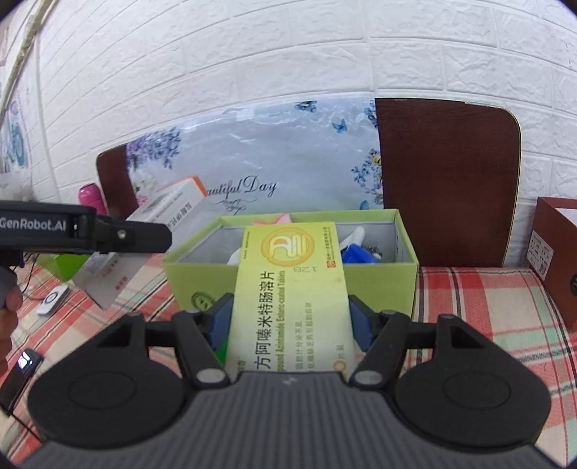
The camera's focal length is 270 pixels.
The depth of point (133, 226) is 125 mm.
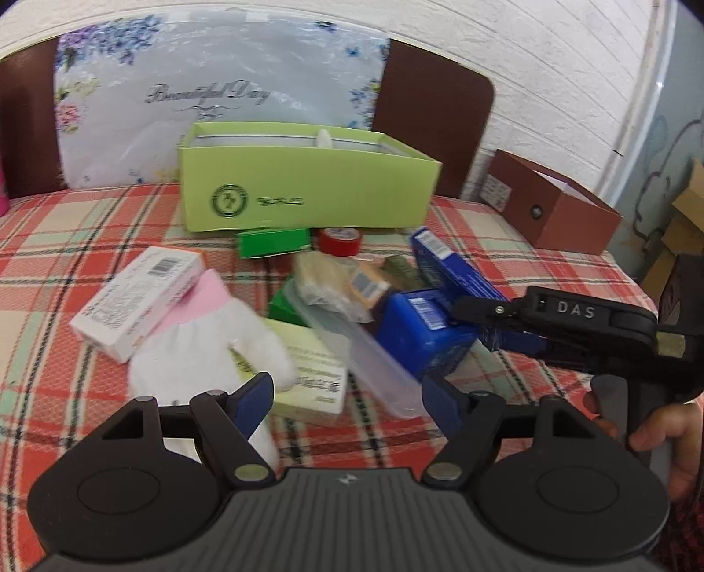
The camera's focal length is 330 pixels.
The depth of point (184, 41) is 284 mm.
